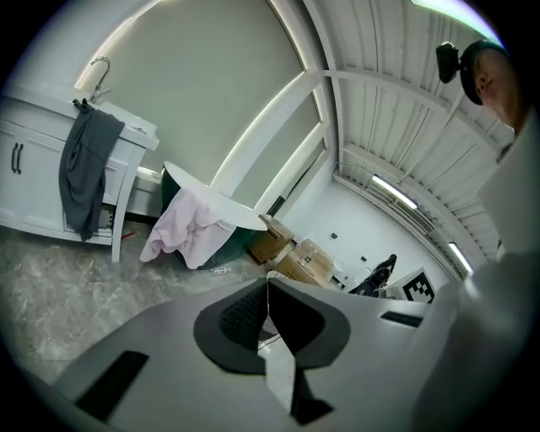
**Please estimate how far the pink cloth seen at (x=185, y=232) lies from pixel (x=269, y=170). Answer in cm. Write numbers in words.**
one hundred sixty-nine centimetres

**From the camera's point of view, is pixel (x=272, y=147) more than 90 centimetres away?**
yes

